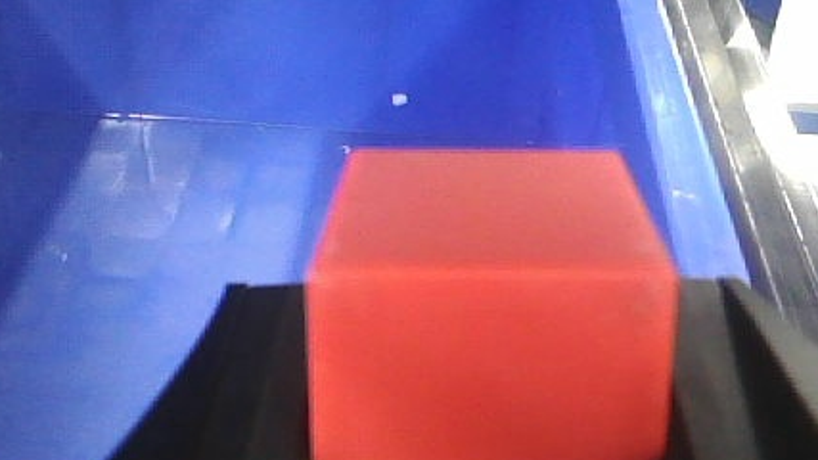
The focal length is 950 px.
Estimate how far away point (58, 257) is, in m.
0.449
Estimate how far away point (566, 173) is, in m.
0.110
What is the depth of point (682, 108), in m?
0.303
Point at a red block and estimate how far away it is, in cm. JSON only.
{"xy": [485, 361], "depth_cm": 8.5}
